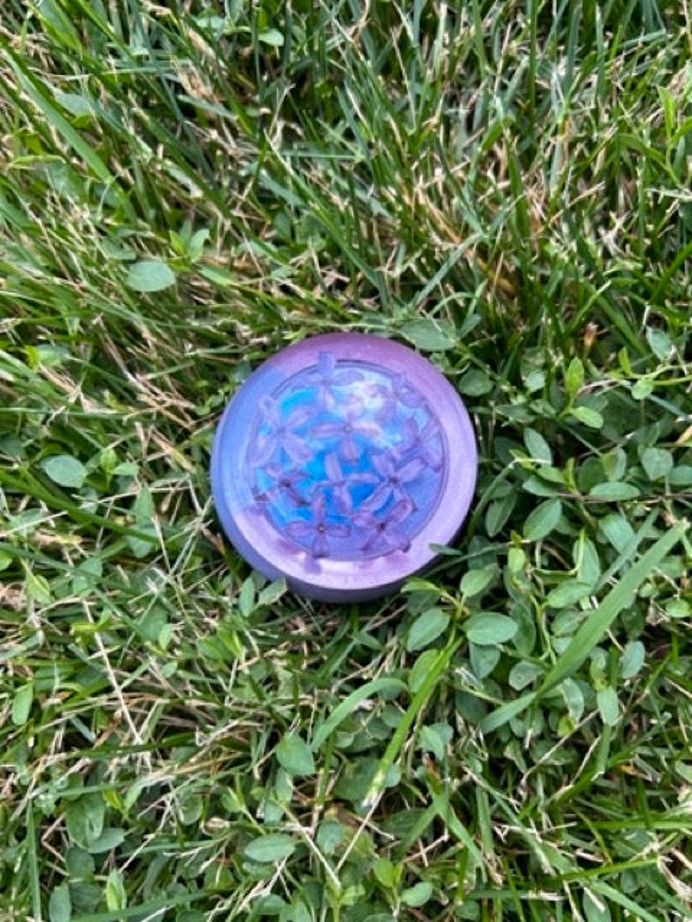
what depth is point (218, 319) at
(a) 0.45 meters (b) 0.25 meters
Answer: (a)
I want to know how far point (489, 412) is from the camera.
(a) 0.72 meters (b) 0.26 meters (c) 0.43 meters (d) 0.16 meters
Answer: (c)
Tell me how far into the scene the round lid seen at (342, 466) sits, measured from the camera.
(a) 0.42 meters (b) 0.63 meters
Answer: (a)
At what distance from the camera does point (339, 97) appear?
(a) 1.03 meters (b) 0.68 meters (c) 0.45 meters (d) 1.56 meters
Answer: (c)
Distance of point (333, 189) from the lens?
(a) 0.45 meters (b) 0.17 meters (c) 0.72 meters (d) 0.28 meters
Answer: (a)
Distance, point (489, 412) to the round lid seen at (342, 466)?
(a) 0.04 meters (b) 0.02 meters (c) 0.08 meters
Answer: (a)
